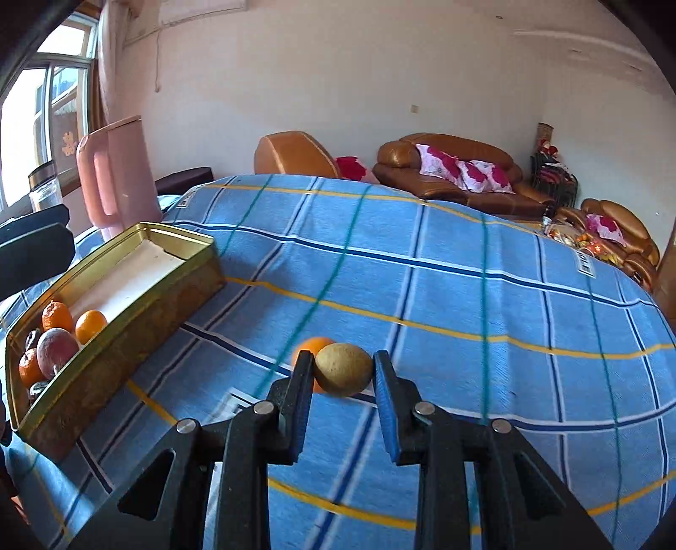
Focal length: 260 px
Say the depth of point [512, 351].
About 0.182 m.
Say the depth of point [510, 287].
About 0.229 m.
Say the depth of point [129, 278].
About 0.256 m.
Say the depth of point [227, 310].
About 0.229 m.
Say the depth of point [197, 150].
About 1.862 m.
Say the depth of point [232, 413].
About 0.149 m.
